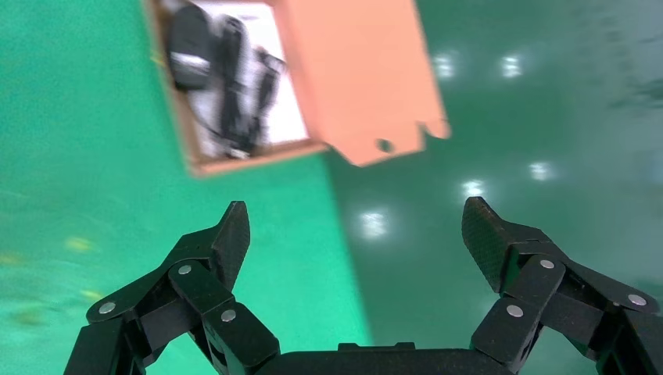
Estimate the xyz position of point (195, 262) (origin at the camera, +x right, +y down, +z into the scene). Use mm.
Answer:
(-42, 22, 103)

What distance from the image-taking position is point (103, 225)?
0.371 meters

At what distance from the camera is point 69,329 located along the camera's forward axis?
1.139 ft

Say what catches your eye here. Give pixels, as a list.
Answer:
- box (360, 70)

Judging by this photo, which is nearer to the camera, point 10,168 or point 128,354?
point 128,354

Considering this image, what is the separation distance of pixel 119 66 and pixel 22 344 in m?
0.307

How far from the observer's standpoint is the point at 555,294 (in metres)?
0.096

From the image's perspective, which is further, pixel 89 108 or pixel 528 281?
pixel 89 108

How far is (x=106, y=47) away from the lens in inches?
15.53

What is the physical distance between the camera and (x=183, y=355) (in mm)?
391

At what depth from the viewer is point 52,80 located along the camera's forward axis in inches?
14.29

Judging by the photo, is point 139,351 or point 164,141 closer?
point 139,351

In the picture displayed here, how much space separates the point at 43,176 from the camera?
13.60 inches

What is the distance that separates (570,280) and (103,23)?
50.4 cm

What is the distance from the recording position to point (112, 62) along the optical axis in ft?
1.298

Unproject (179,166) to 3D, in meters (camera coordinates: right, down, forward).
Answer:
(-0.190, -0.030, 0.418)

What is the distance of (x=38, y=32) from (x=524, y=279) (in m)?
0.501

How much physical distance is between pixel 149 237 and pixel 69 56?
219mm
